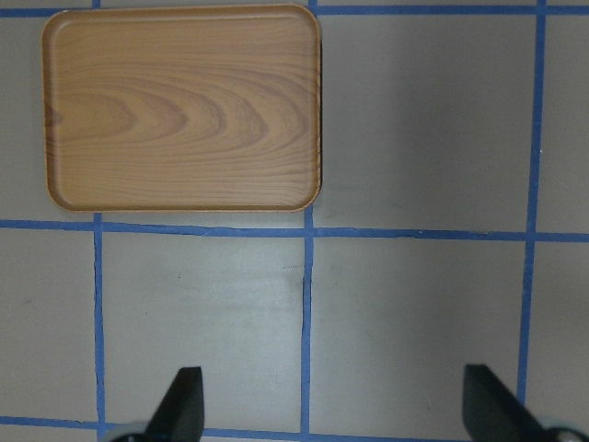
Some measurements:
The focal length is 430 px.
How big is the sideways gap from the hand to the tray at (x=180, y=108), and which way? Reply in plain English.

14.2 centimetres left, more or less.

How far off is the tray at (x=180, y=108) from whoever took this picture? Reply in plain English.

I'd estimate 47.3 centimetres.

